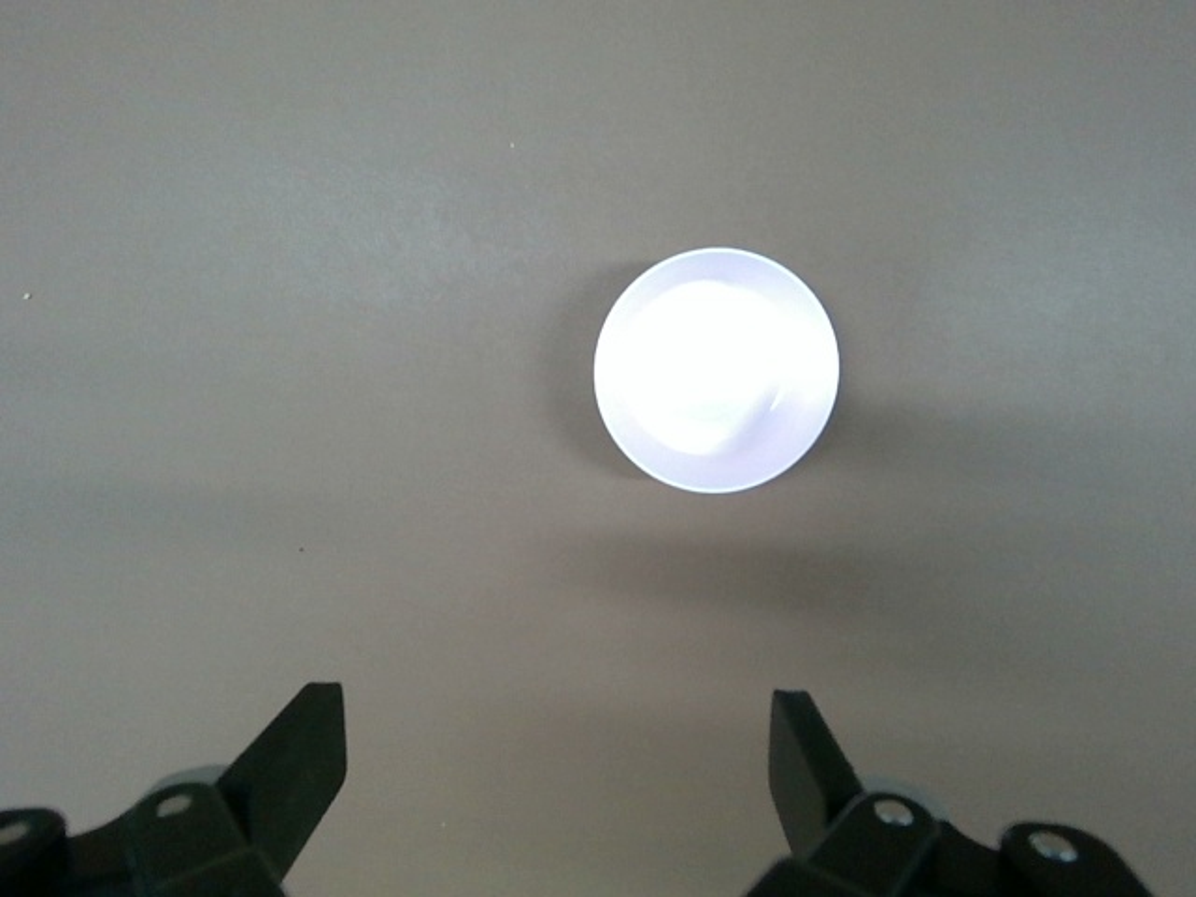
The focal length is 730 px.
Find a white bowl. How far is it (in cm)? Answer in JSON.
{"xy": [716, 359], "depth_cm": 39.8}
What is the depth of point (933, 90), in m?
0.37
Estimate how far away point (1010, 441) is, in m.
0.40
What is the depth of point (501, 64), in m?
0.38
